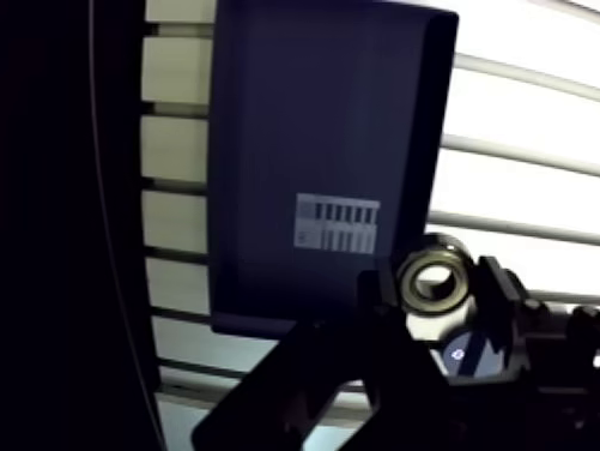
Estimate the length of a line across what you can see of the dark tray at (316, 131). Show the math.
Real size ≈ 12.7 cm
Opposite edges: (209, 161), (434, 176)
Apparent size = √((434 - 209)² + (176 - 161)²) = 225 px
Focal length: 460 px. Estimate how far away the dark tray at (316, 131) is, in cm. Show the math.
Distance = focal length × real size / apparent size = 460 × 12.7 / 225 = 26.0 cm
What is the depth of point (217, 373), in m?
0.343
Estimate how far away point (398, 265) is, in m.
0.175
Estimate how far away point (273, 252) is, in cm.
29.0
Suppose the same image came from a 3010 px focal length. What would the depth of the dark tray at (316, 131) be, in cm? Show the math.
Distance = focal length × real size / apparent size = 3010 × 12.7 / 225 = 169.9 cm
